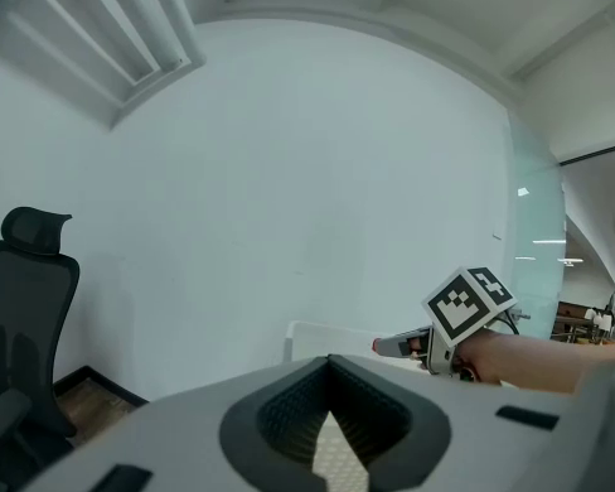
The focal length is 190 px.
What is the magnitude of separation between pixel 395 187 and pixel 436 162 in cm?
30.1

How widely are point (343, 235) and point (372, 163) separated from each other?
0.35 meters

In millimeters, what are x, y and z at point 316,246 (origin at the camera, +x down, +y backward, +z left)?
(2, -767, -38)

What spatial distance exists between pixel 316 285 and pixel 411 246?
17.97 inches

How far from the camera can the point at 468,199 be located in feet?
2.60

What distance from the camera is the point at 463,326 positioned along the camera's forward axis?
15.1 cm

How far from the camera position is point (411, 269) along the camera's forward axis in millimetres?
772

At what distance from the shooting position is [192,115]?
78.1 centimetres

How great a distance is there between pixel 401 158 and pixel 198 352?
1.30m

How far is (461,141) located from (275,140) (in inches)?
39.52

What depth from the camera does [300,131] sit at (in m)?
0.79

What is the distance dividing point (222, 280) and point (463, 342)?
0.80m

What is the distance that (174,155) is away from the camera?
77.1 centimetres

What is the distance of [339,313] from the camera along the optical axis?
2.481ft

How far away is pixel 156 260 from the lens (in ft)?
2.47

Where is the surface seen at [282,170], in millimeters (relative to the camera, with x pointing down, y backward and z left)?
(-314, -777, 105)

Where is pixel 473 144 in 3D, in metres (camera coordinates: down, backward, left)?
(-0.621, -0.809, -0.943)

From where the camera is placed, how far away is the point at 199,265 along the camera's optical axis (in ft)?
2.48
